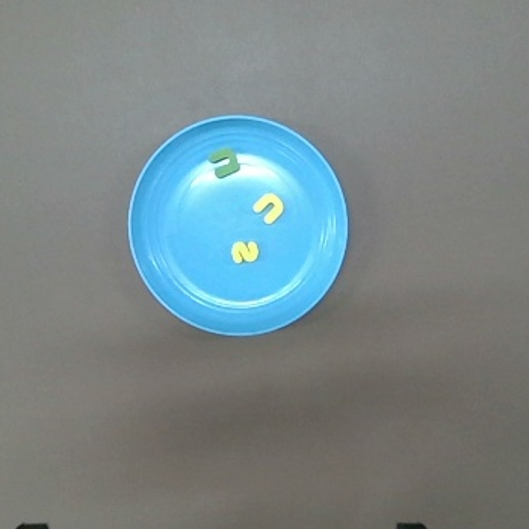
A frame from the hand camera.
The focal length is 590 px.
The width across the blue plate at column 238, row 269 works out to 7.7 inches.
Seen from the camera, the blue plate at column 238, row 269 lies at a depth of 21.7 inches.
